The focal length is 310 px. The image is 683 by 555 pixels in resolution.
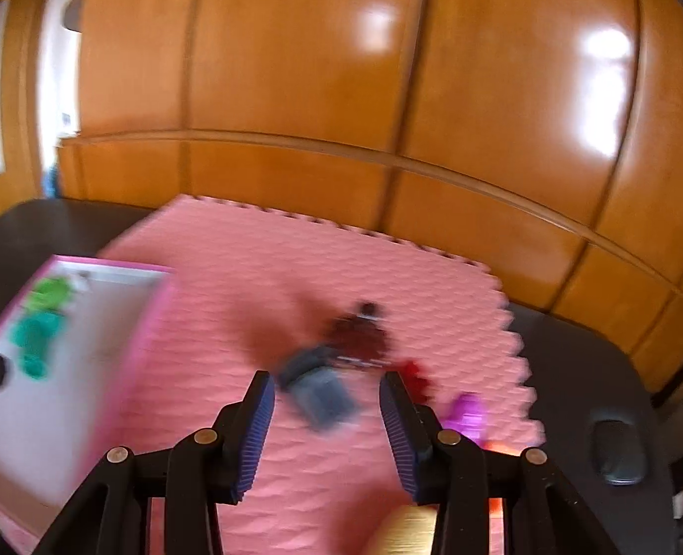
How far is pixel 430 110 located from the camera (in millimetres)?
397

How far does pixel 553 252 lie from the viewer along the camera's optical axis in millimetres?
467

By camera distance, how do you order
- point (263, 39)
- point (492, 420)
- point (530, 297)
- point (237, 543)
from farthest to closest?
1. point (530, 297)
2. point (263, 39)
3. point (492, 420)
4. point (237, 543)

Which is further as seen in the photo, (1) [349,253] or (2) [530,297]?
(2) [530,297]

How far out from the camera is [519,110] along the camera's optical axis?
1.180 feet

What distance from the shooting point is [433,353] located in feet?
1.040

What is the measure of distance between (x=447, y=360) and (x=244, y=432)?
0.917 ft

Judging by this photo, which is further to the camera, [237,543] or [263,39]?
[263,39]

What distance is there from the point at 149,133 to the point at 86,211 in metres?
0.248

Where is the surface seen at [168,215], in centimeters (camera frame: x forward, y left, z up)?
(45.6, 29.6, 11.1)

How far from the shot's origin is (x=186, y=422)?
200 mm

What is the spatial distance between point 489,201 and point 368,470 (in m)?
0.435

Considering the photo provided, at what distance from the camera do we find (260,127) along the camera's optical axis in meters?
0.455

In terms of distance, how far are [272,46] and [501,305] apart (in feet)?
1.766

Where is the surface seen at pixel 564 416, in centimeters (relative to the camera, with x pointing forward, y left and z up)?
(29.1, -29.9, -17.5)

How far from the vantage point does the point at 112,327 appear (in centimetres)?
24.7

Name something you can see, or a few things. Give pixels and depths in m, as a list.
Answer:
- grey cylinder (321, 392): 0.206 m
- tray (104, 339): 0.232 m

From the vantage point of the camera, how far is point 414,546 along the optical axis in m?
0.131
